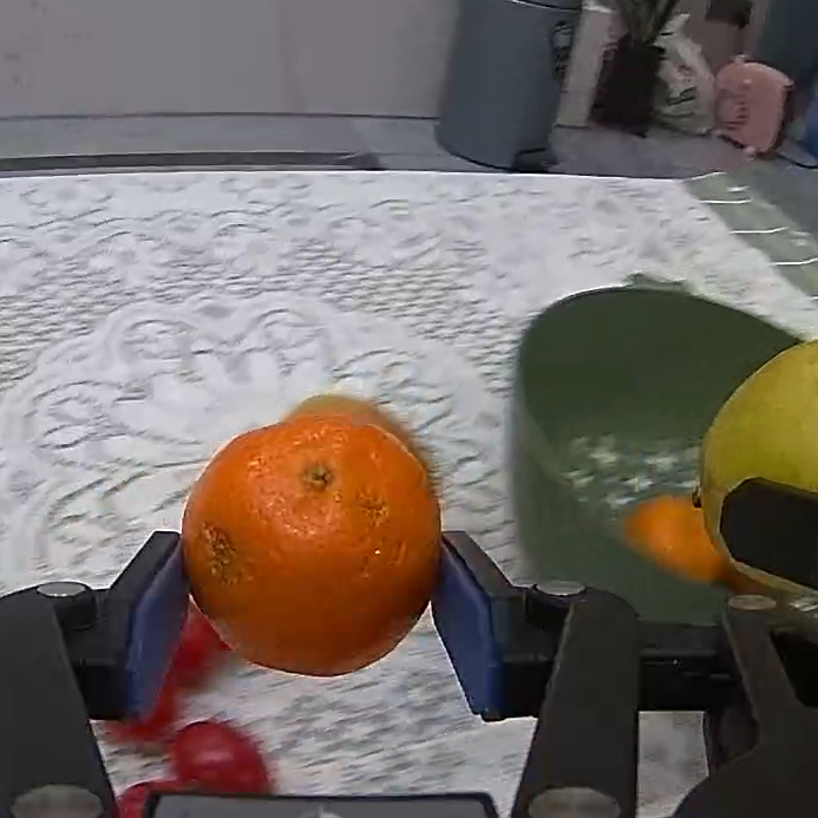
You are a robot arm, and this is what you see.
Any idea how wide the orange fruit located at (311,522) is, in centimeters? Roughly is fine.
4 centimeters
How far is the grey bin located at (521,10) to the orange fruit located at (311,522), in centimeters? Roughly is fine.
165 centimeters
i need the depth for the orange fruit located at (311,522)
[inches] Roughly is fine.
5 inches
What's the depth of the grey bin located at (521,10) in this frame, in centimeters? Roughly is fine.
159 centimeters
